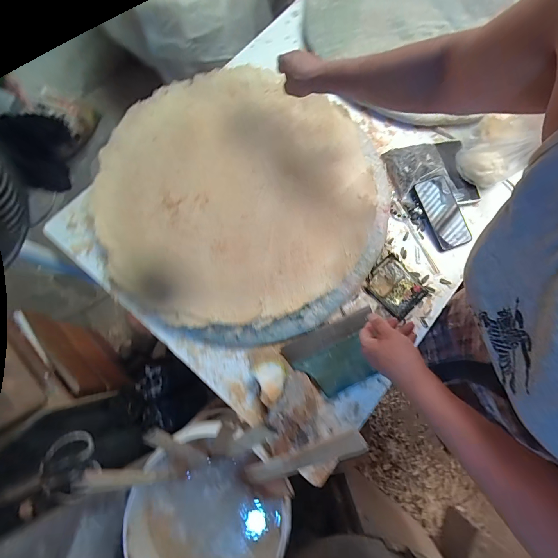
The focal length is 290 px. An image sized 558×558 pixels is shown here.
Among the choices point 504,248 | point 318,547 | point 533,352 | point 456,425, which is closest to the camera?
point 533,352

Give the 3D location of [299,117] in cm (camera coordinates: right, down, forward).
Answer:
(4.8, -38.0, 67.4)

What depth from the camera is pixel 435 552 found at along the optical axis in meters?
1.01

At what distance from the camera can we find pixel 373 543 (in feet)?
1.98

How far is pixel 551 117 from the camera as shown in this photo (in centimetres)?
22.6

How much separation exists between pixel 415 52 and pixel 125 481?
83.5 centimetres

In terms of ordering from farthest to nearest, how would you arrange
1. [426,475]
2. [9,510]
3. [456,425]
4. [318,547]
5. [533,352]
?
[426,475], [318,547], [9,510], [456,425], [533,352]

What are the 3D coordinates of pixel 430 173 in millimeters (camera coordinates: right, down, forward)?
(336, -234, 636)

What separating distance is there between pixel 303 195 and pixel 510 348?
1.595 feet

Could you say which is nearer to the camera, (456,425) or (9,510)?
(456,425)

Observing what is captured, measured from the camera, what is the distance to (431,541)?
1.03 metres

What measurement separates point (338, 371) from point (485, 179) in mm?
522

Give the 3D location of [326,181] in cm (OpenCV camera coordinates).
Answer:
(10.6, -21.9, 64.3)

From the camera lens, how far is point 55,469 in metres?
0.52

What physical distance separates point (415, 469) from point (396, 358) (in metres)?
1.05

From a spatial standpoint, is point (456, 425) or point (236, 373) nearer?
point (456, 425)

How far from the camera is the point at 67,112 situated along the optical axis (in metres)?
1.36

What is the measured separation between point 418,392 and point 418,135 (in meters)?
0.63

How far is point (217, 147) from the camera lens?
668mm

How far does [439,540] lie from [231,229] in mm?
1316

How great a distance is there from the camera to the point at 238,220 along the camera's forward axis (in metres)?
0.62

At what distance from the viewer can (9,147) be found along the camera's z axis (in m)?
1.29
